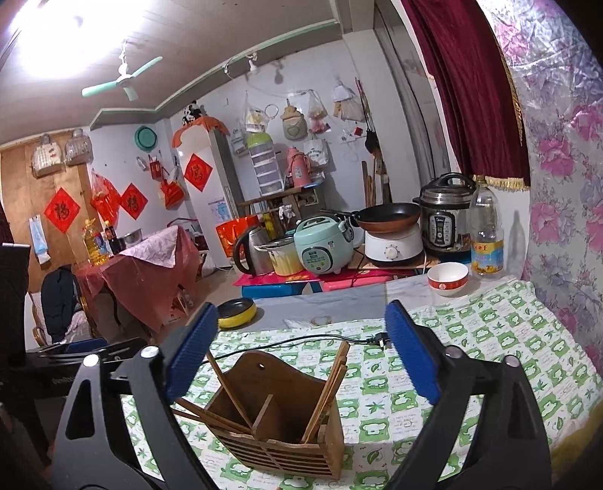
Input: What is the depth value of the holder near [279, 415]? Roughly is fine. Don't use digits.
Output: Twenty-one centimetres.
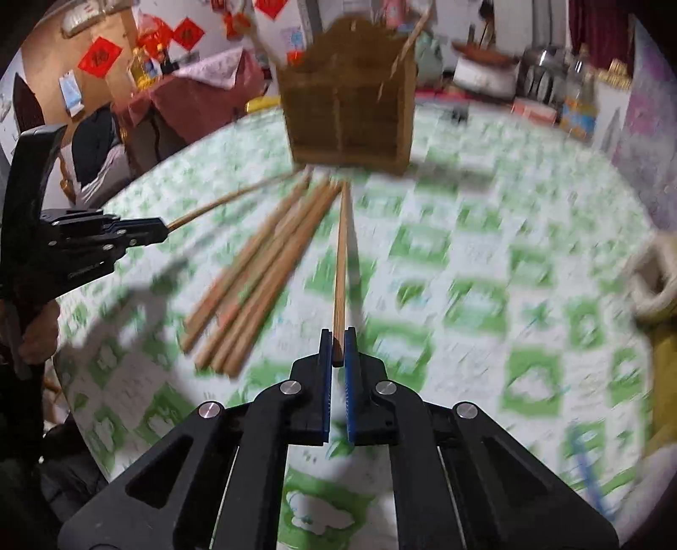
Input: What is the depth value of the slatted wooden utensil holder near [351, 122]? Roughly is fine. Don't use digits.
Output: Twenty-five centimetres.
